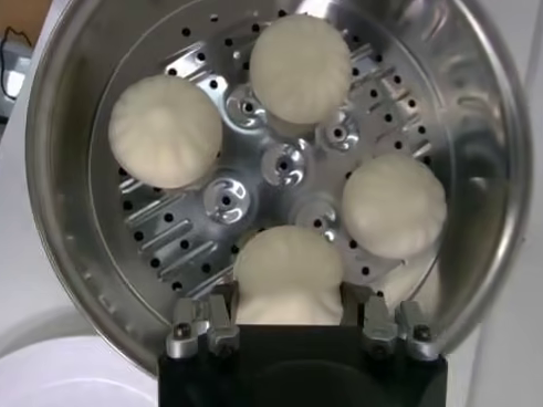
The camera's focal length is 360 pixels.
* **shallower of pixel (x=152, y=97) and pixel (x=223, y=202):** Pixel (x=152, y=97)
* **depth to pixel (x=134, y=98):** 23.3 cm
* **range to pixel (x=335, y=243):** 28.2 cm
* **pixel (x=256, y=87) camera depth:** 27.0 cm
